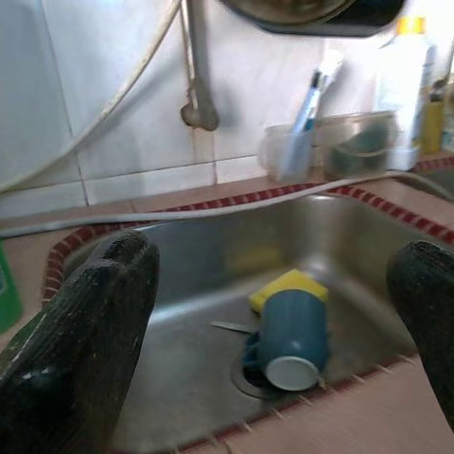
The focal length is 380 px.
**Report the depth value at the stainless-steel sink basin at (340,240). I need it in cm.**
57.2

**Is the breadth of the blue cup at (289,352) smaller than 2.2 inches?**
no

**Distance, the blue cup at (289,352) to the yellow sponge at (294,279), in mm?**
179

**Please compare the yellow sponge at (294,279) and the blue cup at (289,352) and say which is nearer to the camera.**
blue cup

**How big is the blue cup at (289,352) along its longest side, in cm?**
11.5

